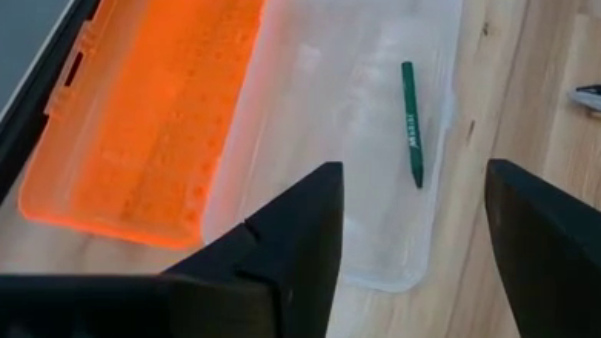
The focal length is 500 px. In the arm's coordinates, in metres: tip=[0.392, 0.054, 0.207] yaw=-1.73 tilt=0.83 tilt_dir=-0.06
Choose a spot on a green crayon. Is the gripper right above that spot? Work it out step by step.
Green crayon: pixel (412, 122)
Spot straight below the gripper: (431, 292)
Offset right in the picture: about -0.006 m
Offset up in the picture: about 0.104 m
Picture right, in the arm's axes = (cos(yaw), sin(yaw)) = (cos(-1.73), sin(-1.73)) = (-0.159, -0.987)
Picture up, in the arm's axes = (-sin(yaw), cos(yaw)) = (0.987, -0.159)
Move = offset right * picture right + offset up * picture up = -0.006 * (-0.159, -0.987) + 0.104 * (0.987, -0.159) = (0.104, -0.011) m
Target = tip + move = (0.392, 0.054) + (0.104, -0.011) = (0.496, 0.043) m
Distance to move = sqrt(0.104^2 + (-0.011)^2) = 0.105 m
Lined up (within 0.02 m)? 0.105 >= 0.02, so no
